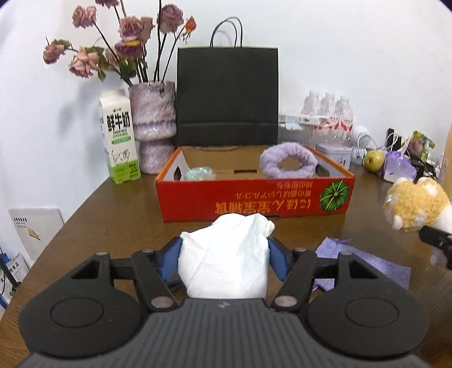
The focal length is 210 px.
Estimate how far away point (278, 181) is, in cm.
30.8
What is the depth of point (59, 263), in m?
0.223
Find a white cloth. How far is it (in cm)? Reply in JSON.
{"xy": [223, 258], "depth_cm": 11.8}
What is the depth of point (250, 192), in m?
0.314
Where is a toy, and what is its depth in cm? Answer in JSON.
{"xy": [402, 212], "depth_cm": 15.6}
